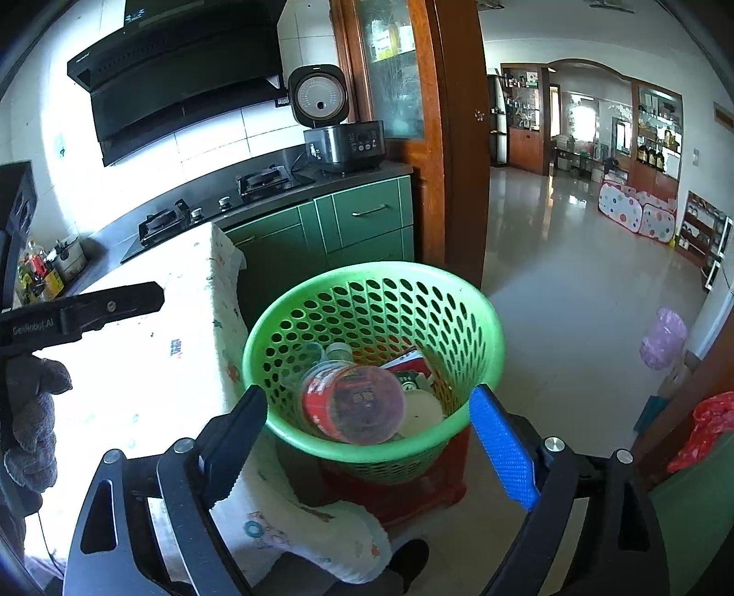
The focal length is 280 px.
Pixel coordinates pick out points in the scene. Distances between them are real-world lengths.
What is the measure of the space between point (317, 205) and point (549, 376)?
1.163m

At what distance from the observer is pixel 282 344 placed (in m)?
0.341

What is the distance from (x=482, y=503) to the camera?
2.301 feet

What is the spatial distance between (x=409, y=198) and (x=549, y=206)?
2675 millimetres

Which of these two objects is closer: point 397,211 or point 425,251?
point 397,211

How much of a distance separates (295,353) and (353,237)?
72.2cm

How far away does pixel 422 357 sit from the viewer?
1.227ft

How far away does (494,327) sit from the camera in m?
0.260

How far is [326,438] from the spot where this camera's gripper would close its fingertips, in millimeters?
110

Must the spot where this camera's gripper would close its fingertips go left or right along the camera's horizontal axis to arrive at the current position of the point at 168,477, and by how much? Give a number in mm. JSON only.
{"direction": "left", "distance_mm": 52}

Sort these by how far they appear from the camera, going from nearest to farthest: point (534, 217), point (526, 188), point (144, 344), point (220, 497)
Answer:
point (220, 497), point (144, 344), point (534, 217), point (526, 188)

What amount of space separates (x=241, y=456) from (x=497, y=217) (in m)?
2.816

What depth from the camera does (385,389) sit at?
0.616 feet

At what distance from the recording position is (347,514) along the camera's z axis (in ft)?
0.734

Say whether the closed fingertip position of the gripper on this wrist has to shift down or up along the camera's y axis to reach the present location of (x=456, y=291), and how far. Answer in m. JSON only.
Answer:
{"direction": "up", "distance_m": 0.062}

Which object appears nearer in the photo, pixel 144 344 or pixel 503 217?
pixel 144 344

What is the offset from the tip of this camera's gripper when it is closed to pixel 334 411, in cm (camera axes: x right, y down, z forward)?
(-2.1, 2.7, 4.4)

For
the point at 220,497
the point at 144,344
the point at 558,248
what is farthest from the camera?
the point at 558,248

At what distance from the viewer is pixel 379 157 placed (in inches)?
36.80

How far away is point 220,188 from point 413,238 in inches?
35.86

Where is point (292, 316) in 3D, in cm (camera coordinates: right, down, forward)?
(-9.5, 0.6, 36.0)

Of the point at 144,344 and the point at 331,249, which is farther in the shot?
the point at 331,249

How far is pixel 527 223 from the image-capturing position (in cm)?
225.4

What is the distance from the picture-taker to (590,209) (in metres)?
2.545

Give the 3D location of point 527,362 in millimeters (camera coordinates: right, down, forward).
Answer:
(727, 227, 1105)

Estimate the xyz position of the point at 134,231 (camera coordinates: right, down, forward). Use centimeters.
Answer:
(-108.6, -38.1, 95.4)

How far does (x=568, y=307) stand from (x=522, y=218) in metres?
1.388
